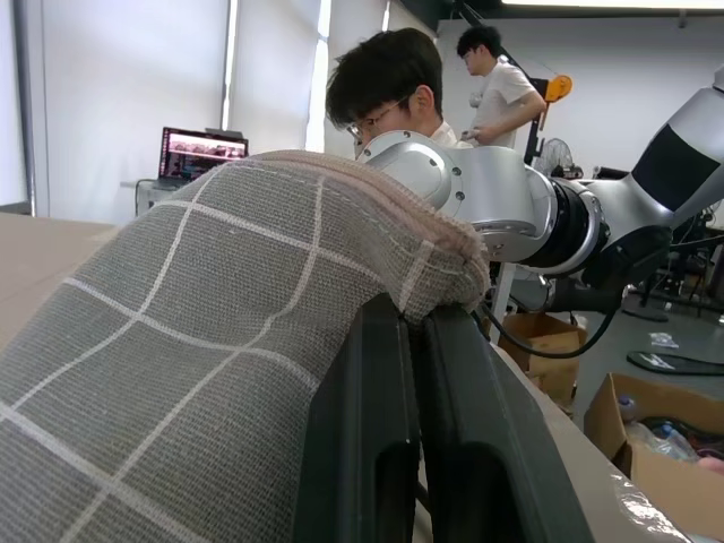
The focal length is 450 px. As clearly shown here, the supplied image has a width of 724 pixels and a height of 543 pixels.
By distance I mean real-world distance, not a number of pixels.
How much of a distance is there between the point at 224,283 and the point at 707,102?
0.323m

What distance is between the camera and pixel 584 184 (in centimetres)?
30.3

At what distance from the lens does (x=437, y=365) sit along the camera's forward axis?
0.224ft

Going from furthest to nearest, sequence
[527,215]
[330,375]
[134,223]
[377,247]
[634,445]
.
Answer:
[634,445] > [527,215] > [134,223] > [377,247] > [330,375]

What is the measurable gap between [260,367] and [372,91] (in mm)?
857

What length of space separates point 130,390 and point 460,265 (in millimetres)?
69

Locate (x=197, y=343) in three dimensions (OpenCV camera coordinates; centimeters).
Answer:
(-3.7, 1.6, 10.0)

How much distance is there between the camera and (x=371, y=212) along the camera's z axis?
3.83 inches

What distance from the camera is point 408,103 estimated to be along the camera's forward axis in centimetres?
86.6

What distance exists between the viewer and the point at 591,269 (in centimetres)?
30.4

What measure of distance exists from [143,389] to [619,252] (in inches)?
11.63

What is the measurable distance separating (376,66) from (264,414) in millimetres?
886

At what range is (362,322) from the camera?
0.247ft

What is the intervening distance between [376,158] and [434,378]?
0.638 ft

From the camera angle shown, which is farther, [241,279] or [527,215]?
[527,215]

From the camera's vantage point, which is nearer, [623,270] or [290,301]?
[290,301]

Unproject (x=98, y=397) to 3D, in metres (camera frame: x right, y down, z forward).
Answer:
(-0.052, 0.025, 0.087)

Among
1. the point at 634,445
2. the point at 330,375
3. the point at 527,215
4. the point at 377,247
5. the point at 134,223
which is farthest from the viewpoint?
the point at 634,445

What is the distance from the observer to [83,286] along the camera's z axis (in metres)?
0.115

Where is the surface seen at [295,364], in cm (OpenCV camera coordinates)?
(-1.3, 1.8, 8.8)

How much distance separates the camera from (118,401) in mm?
85

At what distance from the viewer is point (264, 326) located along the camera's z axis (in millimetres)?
98

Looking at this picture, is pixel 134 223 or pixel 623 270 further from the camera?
pixel 623 270
